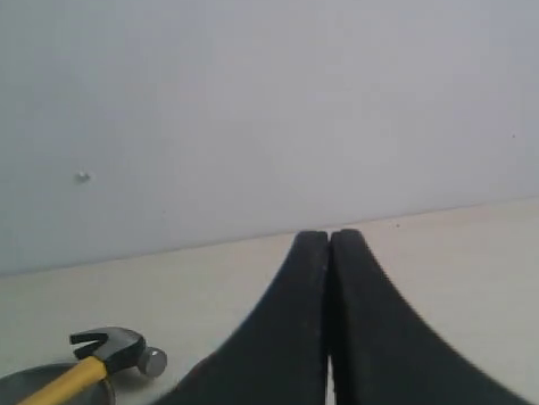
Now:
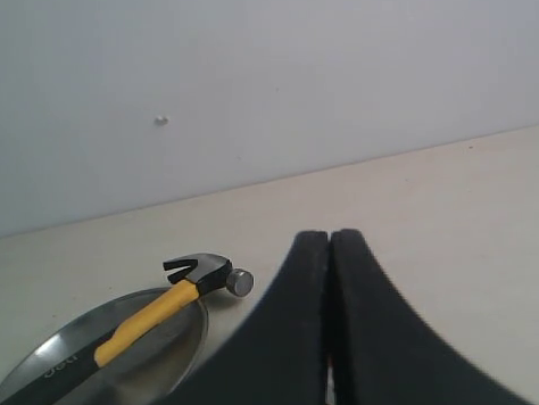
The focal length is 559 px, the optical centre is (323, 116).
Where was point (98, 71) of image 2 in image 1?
[20, 122]
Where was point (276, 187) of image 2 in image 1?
[200, 254]
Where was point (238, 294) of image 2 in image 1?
[149, 374]
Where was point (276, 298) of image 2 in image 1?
on the gripper
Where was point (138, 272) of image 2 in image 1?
[40, 343]
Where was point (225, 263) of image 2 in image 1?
[138, 340]
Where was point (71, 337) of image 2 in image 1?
out of view
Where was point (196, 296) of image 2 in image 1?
[103, 375]
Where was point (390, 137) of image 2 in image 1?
[320, 209]
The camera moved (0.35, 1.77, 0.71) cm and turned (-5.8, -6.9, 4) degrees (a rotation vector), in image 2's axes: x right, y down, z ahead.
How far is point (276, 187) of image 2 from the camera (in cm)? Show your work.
Match in image 1: (200, 254)
Lens distortion: small
Without the rotation = (200, 254) rotated by (5.8, 6.9, -4) degrees = (278, 199)
Parallax in y = 199 - 187 = 12 px
Pixels from centre = 199 - 116 = 83 px
Depth = (focal length * move down - pixels from centre * move ahead) / parallax = (559 * 1.77 - 83 * 0.71) / 12 = (989.43 - 58.93) / 12 = 930.5 / 12 = 77.5 cm
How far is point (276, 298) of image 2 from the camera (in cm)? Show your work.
Match in image 1: it moves with the camera, so can't triangulate
Depth ≈ 8.8 cm
